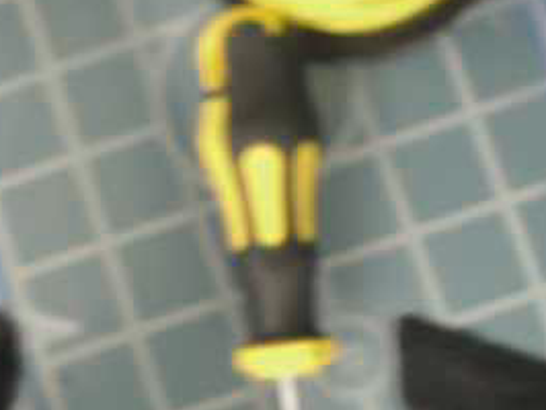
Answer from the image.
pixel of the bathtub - No bathtub in view.
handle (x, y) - (263, 195)
